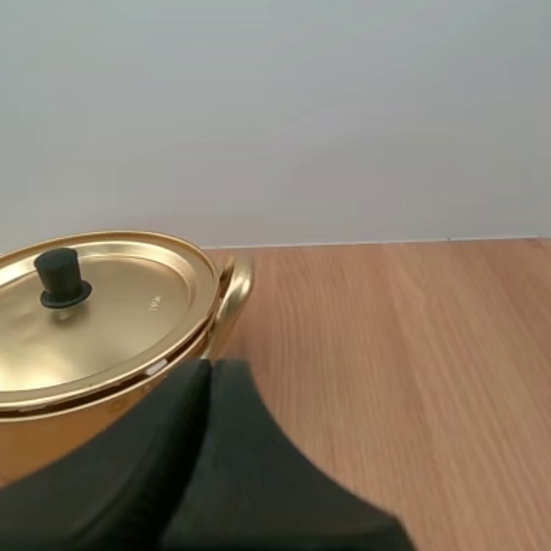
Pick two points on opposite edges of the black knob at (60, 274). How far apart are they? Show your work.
Actual size ≈ 3.0 cm
Opposite edges: (54, 249), (69, 307)
Apparent size = sqrt((69 - 54)^2 + (307 - 249)^2) = 60 px
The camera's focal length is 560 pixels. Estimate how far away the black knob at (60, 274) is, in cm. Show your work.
Depth = focal length * actual size / apparent size = 560 * 3.0 / 60 = 28.0 cm
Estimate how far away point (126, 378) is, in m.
0.232
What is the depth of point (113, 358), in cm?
24.3
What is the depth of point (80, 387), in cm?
22.5
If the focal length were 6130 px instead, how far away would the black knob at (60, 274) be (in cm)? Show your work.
Depth = focal length * actual size / apparent size = 6130 * 3.0 / 60 = 306.5 cm
